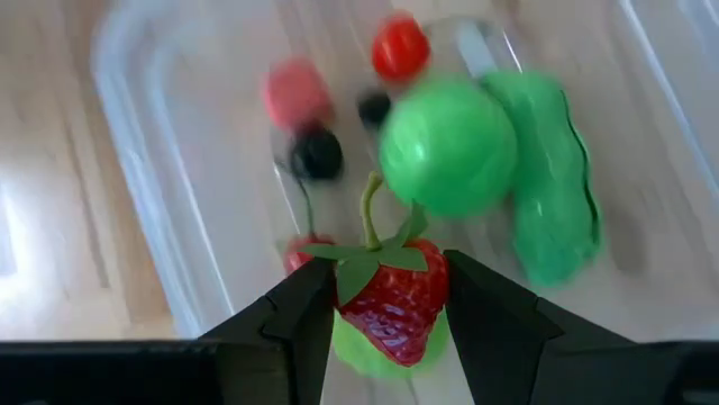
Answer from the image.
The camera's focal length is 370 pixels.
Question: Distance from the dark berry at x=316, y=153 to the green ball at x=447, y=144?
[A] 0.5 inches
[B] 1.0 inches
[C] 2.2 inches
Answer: C

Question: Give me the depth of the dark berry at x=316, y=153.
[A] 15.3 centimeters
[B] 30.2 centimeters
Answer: A

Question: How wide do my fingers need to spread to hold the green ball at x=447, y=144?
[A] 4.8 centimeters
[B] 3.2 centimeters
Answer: A

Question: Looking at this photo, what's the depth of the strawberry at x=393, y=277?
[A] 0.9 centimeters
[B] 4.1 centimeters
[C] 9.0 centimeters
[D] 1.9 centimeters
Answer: C

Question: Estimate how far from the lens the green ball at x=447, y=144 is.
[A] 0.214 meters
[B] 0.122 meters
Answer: B

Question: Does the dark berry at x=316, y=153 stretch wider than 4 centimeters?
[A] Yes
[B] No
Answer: B

